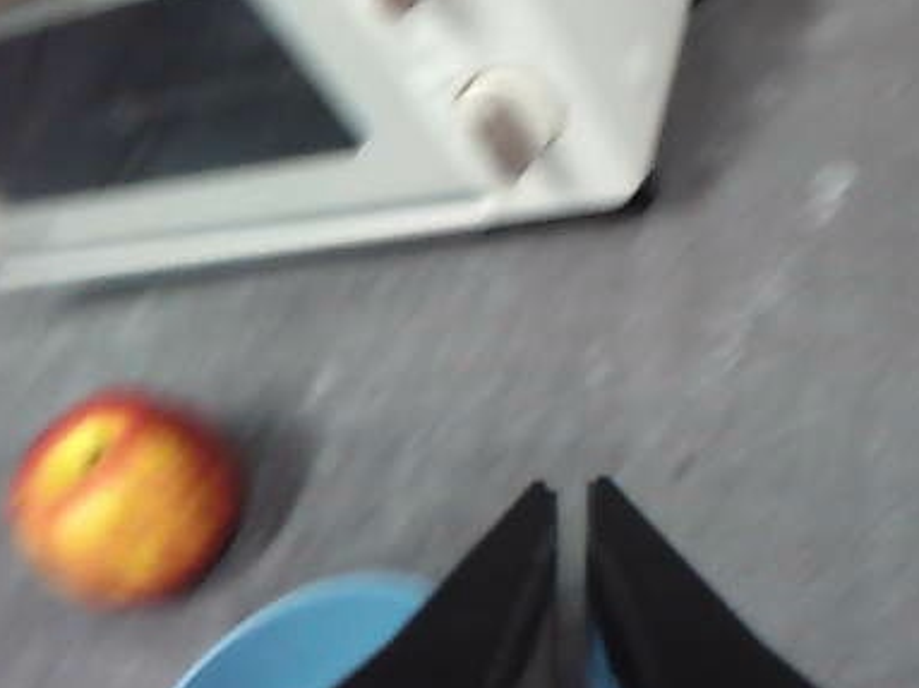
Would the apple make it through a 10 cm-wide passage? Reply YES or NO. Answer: YES
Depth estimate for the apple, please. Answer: 36.2 cm
